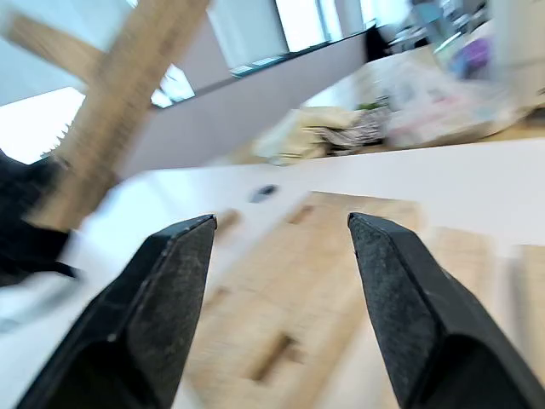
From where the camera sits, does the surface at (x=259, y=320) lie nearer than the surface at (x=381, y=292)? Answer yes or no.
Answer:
No.
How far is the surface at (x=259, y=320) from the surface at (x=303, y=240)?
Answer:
About 3.7 in.
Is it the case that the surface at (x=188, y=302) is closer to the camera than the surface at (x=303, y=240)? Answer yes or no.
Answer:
Yes.
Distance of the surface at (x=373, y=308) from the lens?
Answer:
Close to 3.2 in.
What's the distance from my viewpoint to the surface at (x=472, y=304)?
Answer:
I'd estimate 2.2 in.
